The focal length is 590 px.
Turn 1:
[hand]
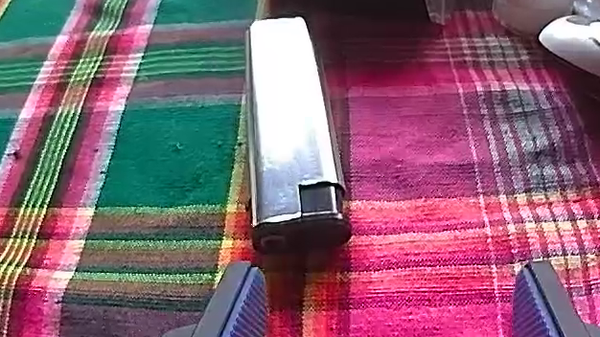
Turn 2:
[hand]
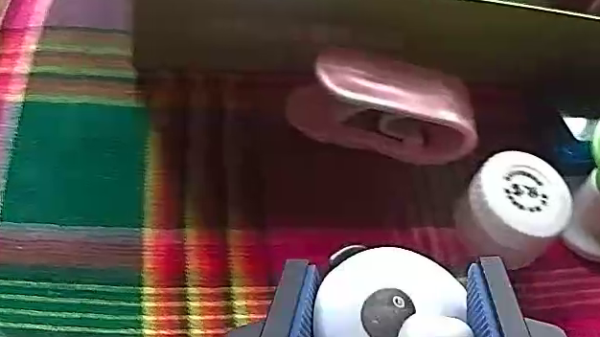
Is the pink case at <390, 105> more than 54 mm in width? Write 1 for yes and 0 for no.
0
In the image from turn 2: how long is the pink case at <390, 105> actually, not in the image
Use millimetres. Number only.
50
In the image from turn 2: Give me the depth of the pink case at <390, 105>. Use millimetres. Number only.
145
